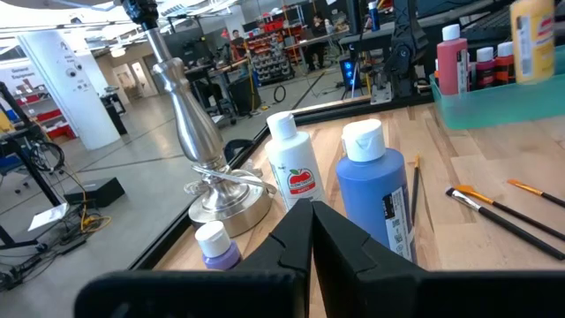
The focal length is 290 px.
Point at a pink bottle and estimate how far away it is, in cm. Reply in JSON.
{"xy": [452, 48], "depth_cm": 51.1}
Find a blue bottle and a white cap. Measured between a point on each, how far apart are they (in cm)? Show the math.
Blue bottle: at (369, 169), depth ≈ 21.1 cm
White cap: at (362, 137), depth ≈ 20.8 cm
Difference across the image ≈ 2.4 cm
Depth difference = 21.1 - 20.8 = 0.3 cm
Total distance = √(difference across the image² + depth difference²) = √(2.4² + 0.3²) = 2.4 cm
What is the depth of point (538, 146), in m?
0.389
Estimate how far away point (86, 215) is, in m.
2.498
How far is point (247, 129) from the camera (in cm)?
321.1
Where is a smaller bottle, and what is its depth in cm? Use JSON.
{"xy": [221, 251], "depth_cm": 30.7}
